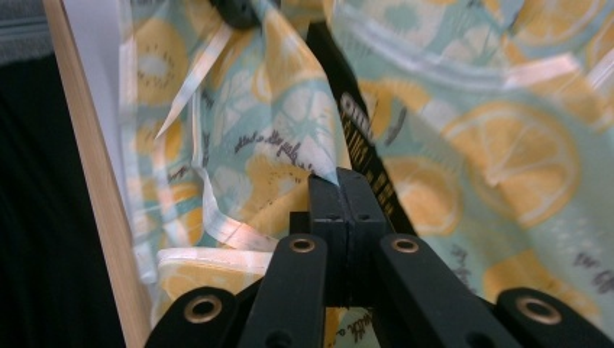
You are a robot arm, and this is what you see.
[request] Tell me if the spot at pixel x=458, y=313 is nearer to the camera than 8.5 cm.
[reply] yes
[request] Guess how far the spot at pixel x=47, y=184 is from the lens.
[reply] 24.6 cm
[request] Does the spot at pixel x=38, y=179 lie beyond 44 cm of the camera?
[reply] no
[request] Out of the spot at pixel x=307, y=277 and the spot at pixel x=55, y=277, which one is the farther away?
[reply] the spot at pixel x=55, y=277
